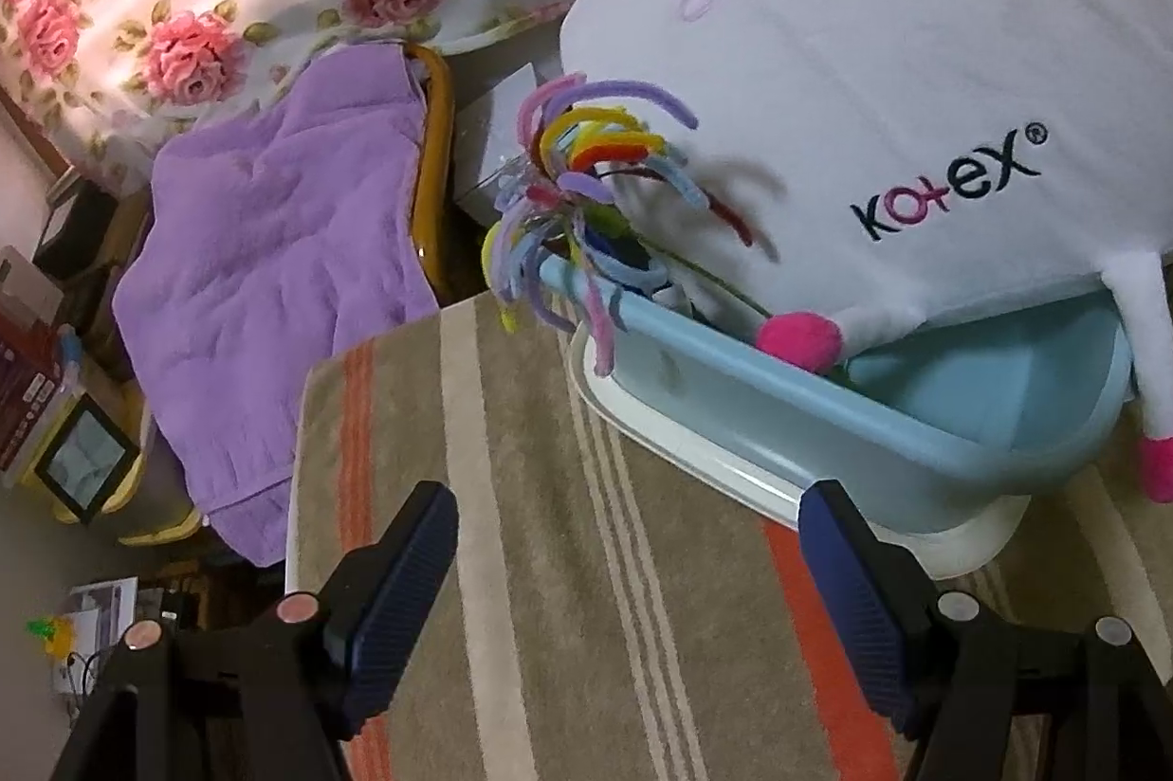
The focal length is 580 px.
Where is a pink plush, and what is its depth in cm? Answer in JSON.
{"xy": [803, 338], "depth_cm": 23.4}
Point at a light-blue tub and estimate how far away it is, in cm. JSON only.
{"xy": [1030, 377], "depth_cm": 32.9}
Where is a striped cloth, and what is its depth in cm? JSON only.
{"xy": [630, 711], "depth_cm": 28.5}
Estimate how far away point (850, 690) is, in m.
0.264
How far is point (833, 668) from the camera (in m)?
0.274
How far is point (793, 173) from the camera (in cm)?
28.0
